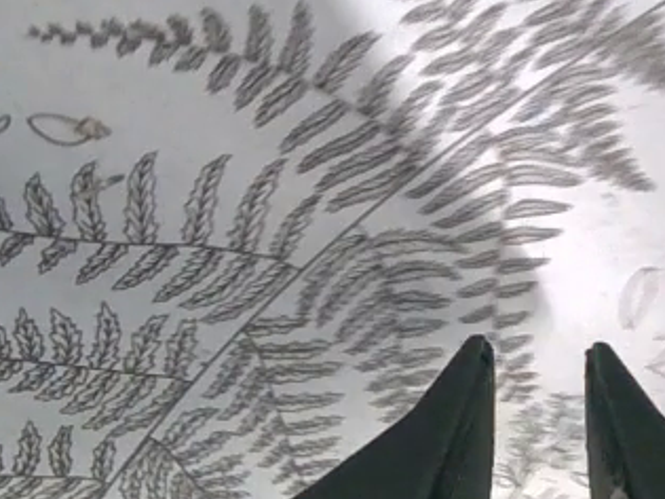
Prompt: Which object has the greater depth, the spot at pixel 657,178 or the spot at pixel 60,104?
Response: spot at pixel 657,178

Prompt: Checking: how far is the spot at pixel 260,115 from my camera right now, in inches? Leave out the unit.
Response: 5.4

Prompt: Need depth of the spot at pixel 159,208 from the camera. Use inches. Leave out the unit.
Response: 5.5

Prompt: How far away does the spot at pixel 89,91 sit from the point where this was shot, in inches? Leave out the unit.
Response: 5.2

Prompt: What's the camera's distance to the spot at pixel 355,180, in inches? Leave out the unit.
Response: 5.7

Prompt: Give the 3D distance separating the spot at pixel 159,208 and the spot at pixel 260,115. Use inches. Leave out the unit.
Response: 0.8

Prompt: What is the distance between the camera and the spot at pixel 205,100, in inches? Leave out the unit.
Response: 5.3

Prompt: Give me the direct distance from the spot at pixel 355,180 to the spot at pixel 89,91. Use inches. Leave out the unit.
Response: 1.5

